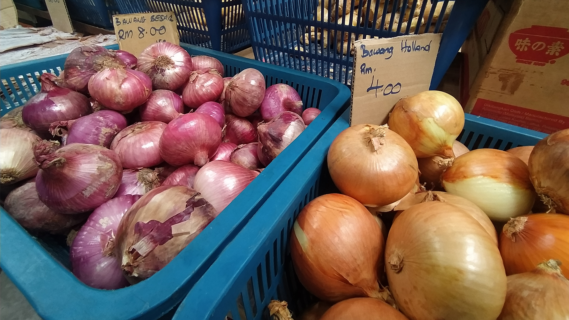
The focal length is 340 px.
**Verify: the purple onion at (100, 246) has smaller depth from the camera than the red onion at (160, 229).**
nope

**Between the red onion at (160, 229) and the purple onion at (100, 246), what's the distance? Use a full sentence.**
Taking depth into account, the red onion at (160, 229) and the purple onion at (100, 246) are 78 millimeters apart.

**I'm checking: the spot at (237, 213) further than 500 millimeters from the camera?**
nope

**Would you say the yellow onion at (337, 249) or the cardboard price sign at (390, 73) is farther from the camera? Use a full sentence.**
Ranking the yellow onion at (337, 249) and the cardboard price sign at (390, 73) by depth, the farther comes out as the cardboard price sign.

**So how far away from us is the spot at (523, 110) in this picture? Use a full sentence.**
Measured from the camera, the spot at (523, 110) is 436 millimeters away.

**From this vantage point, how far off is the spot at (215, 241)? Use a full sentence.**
Measured from the camera, the spot at (215, 241) is 237 millimeters away.

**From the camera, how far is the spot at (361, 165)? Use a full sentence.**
The estimated depth of the spot at (361, 165) from the camera is 282 millimeters.

